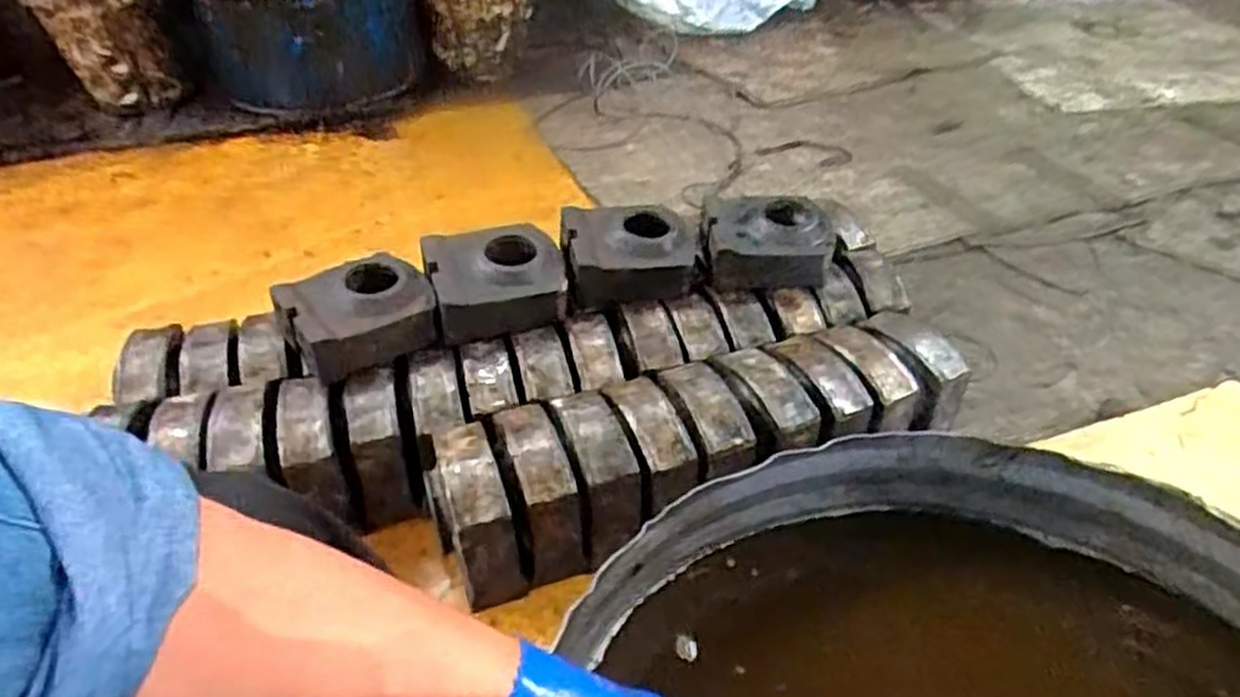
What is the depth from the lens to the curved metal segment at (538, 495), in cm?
98.8
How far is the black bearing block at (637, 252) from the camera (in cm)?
118.0
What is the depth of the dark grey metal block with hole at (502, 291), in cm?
113.9
